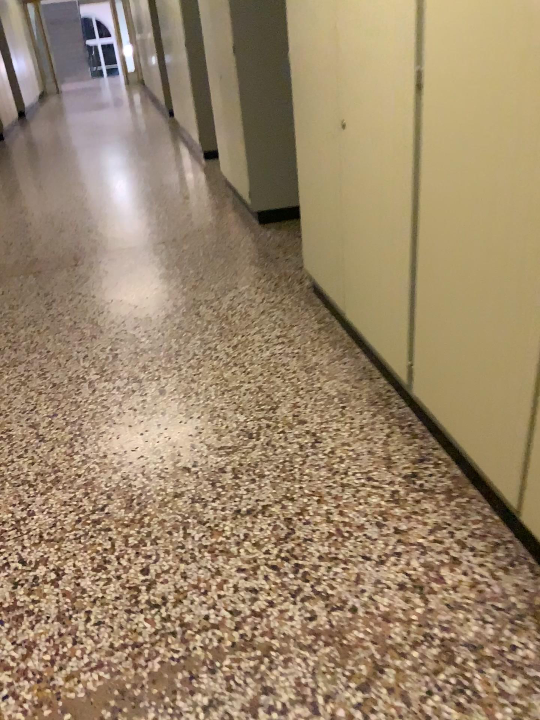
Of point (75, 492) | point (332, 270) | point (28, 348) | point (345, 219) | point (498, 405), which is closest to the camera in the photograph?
point (498, 405)

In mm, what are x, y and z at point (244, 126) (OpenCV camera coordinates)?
(-166, -1555, 4117)

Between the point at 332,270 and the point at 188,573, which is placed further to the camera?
the point at 332,270

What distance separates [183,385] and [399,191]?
4.02 ft

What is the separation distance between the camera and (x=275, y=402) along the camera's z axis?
7.87ft

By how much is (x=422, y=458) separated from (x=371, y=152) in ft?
3.47

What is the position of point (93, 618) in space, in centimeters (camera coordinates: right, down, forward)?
(-47, 71, 160)

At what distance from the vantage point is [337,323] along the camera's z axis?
2902mm

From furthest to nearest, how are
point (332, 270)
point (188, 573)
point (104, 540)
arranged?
point (332, 270)
point (104, 540)
point (188, 573)

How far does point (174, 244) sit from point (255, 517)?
9.06 feet

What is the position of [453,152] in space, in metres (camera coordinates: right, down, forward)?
(0.48, -0.52, 1.55)

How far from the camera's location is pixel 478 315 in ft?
5.19

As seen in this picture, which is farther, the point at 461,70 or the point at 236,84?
the point at 236,84

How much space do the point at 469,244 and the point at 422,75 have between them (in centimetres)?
47

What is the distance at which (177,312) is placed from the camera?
3.26 m

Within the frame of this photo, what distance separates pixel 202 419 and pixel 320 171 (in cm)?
118

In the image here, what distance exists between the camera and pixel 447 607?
151 cm

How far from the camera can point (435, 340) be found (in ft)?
6.15

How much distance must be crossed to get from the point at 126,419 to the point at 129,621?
96 cm

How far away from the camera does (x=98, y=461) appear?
2188 mm

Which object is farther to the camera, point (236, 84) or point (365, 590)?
point (236, 84)

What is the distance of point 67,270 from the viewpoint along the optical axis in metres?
4.06

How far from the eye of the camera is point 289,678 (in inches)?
55.0
